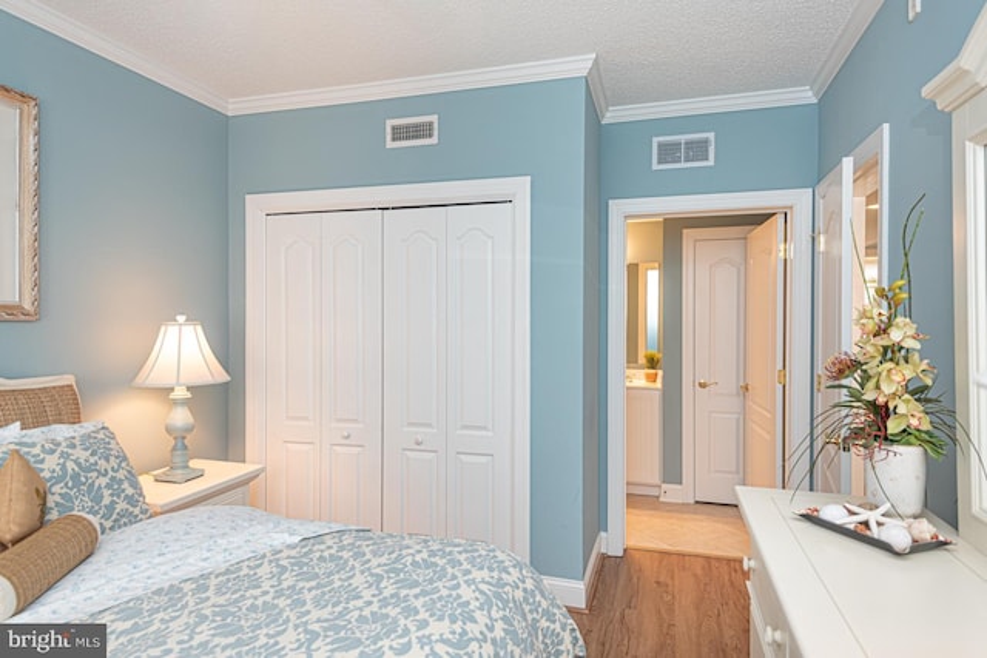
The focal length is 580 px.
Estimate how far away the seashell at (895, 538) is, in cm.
125.2
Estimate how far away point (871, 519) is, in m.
1.369
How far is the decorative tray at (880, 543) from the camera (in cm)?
131.2
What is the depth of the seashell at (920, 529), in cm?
128.9
